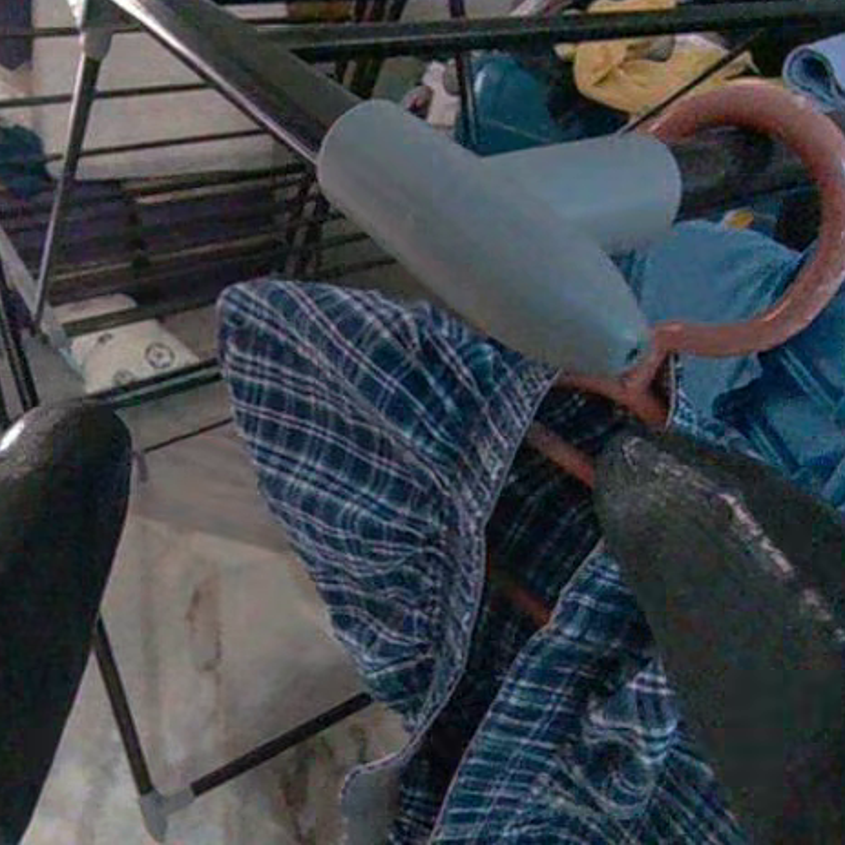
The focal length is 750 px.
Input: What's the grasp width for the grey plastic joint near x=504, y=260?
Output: 0.9 in
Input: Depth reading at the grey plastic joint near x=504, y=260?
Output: 4.5 in
